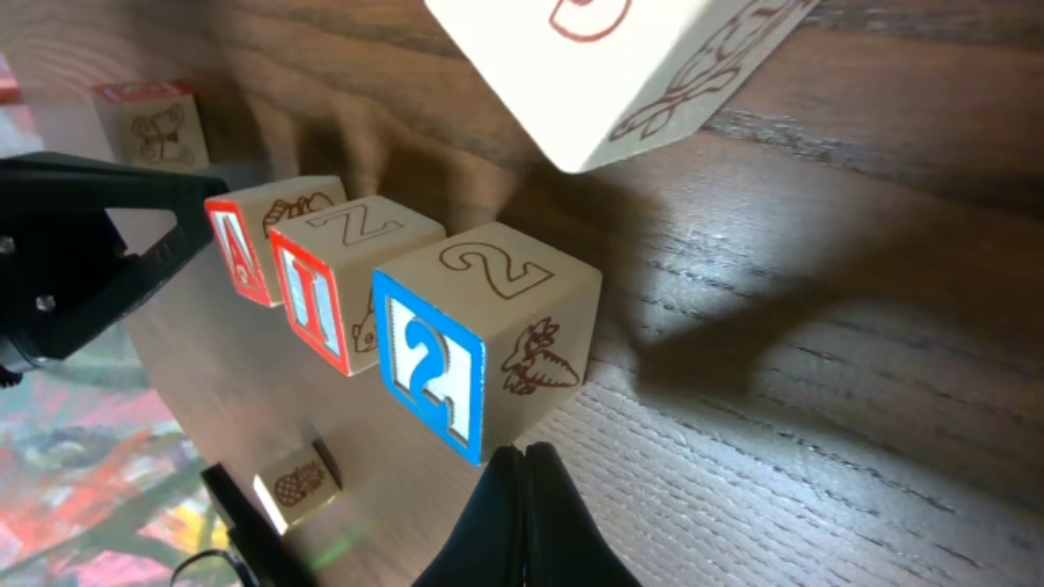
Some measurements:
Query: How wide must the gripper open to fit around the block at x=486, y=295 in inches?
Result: approximately 1.7 inches
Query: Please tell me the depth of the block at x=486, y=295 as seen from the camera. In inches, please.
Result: approximately 3.4 inches
